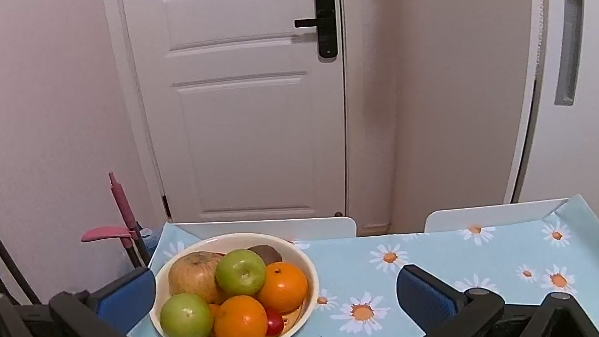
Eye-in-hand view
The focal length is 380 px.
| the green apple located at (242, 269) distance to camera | 38.3 cm |
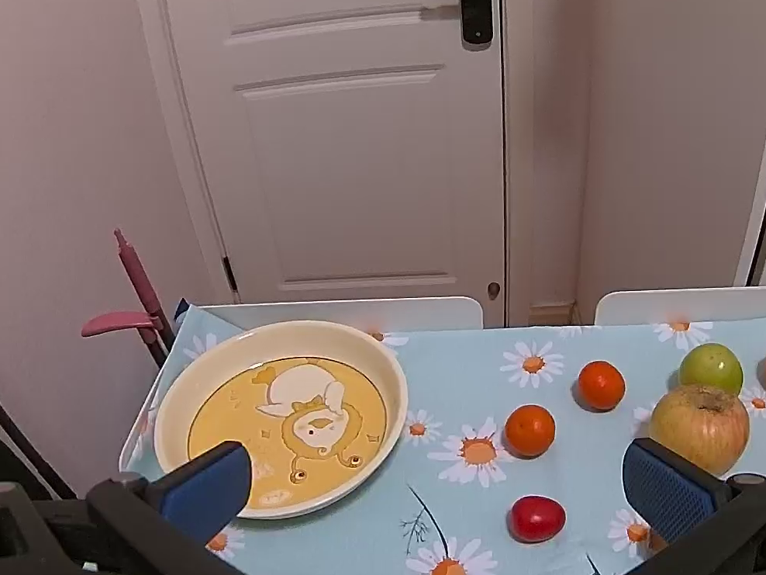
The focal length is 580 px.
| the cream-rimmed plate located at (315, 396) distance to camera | 47.6 cm |
